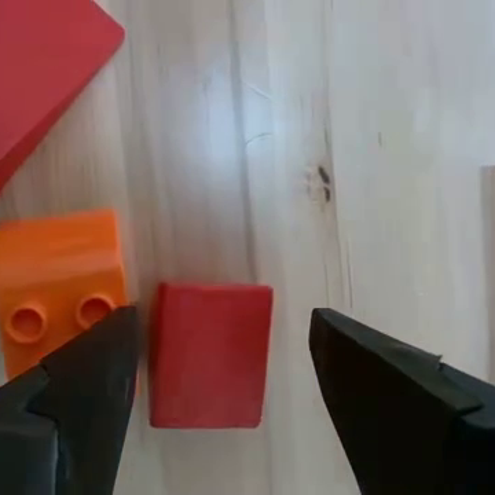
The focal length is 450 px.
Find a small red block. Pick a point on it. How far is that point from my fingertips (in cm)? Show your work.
Where the fingertips would meet: at (230, 326), depth ≈ 10.9 cm
Small red block: at (212, 354), depth ≈ 10.9 cm
Forward = object depth - fingertip depth = 10.9 - 10.9 = 0.0 cm
Right of the fingertips ≈ -0.4 cm
Down from the fingertips ≈ 0.7 cm
Distance = sqrt(forward^2 + right^2 + down^2) = sqrt(0.0^2 + (-0.4)^2 + 0.7^2) = 0.8 cm
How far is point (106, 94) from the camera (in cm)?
12.1
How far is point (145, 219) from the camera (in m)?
0.13
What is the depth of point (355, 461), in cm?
8.5
